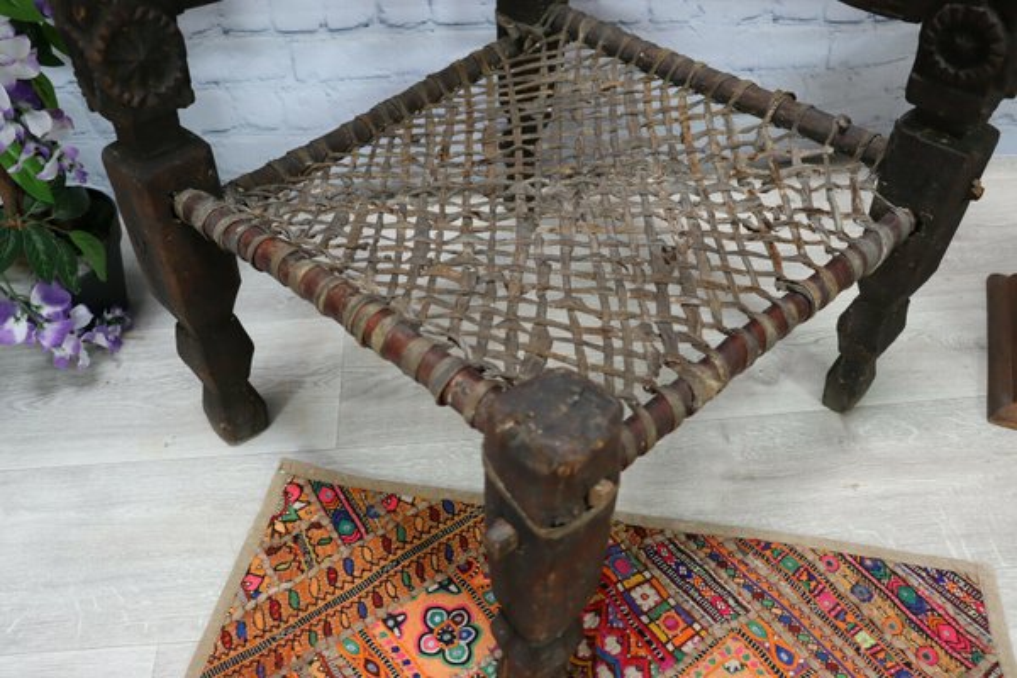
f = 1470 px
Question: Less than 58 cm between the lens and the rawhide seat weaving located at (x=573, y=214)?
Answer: no

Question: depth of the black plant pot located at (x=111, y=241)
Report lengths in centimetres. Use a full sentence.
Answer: Measured from the camera, the black plant pot located at (x=111, y=241) is 139.4 cm away.

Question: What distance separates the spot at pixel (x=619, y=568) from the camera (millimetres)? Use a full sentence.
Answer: The camera sees the spot at pixel (x=619, y=568) at a depth of 1216 mm.

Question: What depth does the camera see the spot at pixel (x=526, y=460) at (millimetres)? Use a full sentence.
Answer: The range from the camera to the spot at pixel (x=526, y=460) is 854 mm.

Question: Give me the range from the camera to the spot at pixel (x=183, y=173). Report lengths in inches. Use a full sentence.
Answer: The distance between the lens and the spot at pixel (x=183, y=173) is 44.3 in.

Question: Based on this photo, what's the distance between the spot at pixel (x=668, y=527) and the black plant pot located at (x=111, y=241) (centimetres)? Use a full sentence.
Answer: The vector from the spot at pixel (x=668, y=527) to the black plant pot located at (x=111, y=241) has a length of 59.0 cm.

